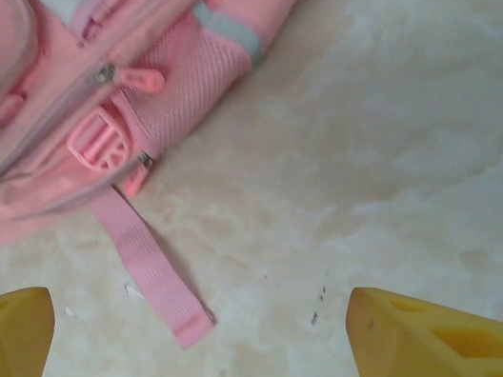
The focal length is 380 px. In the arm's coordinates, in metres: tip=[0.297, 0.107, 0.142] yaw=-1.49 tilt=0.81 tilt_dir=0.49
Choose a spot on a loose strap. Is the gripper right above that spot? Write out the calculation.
Loose strap: at (150, 271)
Where the gripper would land: (288, 286)
Error right in the picture ≈ -0.087 m
Error up in the picture ≈ 0.009 m
Picture right, in the arm's axes = (cos(yaw), sin(yaw)) = (cos(-1.49), sin(-1.49)) = (0.081, -0.997)
Picture up, in the arm's axes = (-sin(yaw), cos(yaw)) = (0.997, 0.081)
Move = error right × picture right + error up × picture up = -0.087 × (0.081, -0.997) + 0.009 × (0.997, 0.081) = (0.002, 0.087) m
New position = tip + move = (0.297, 0.107) + (0.002, 0.087) = (0.299, 0.194) m
Distance to move = √(0.002² + 0.087²) = 0.087 m
Lined up (within 0.02 m)? 0.087 ≥ 0.02, so no
